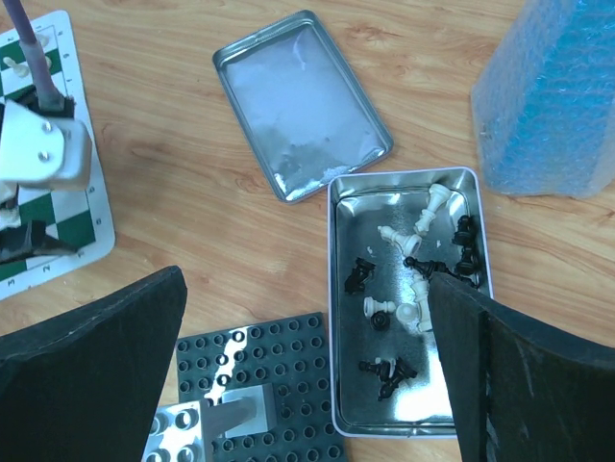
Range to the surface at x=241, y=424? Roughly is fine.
0.30 meters

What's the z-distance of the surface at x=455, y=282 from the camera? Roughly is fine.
0.12 meters

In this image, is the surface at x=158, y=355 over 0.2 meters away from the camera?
no

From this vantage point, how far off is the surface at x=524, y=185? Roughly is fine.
0.32 meters

